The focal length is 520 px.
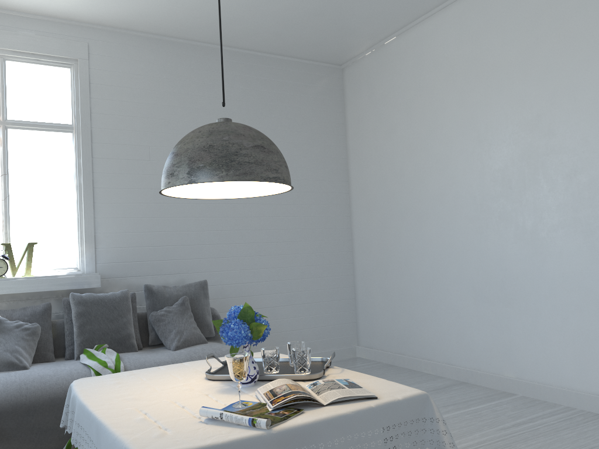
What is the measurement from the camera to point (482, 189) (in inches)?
187

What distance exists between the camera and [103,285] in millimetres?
5042

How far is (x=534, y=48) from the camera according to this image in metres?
4.26

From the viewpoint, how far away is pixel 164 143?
214 inches

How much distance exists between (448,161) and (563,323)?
6.04ft

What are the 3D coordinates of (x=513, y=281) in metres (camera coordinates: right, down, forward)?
(1.85, 0.41, 4.49)

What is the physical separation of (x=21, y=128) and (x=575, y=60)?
4.79 meters

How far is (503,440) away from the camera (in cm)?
341

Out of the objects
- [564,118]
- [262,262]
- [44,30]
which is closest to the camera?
[564,118]

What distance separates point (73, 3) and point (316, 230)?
3441mm

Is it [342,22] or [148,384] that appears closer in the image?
[148,384]

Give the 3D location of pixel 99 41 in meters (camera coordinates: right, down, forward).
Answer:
(-2.00, -1.92, 5.17)

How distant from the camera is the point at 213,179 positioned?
2063mm

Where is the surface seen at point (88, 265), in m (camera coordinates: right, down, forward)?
(-2.03, 0.30, 4.97)

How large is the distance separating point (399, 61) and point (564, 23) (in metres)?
1.94

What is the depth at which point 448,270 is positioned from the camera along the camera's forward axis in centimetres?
514

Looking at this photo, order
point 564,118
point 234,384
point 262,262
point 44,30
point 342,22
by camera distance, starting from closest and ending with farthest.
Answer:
point 234,384, point 564,118, point 44,30, point 342,22, point 262,262

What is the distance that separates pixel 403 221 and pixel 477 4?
2.23 m

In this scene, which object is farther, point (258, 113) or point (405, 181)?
point (258, 113)

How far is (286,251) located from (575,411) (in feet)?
10.9

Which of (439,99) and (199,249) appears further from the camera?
(199,249)

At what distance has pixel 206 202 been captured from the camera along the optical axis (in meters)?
5.62

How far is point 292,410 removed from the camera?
1.87 m
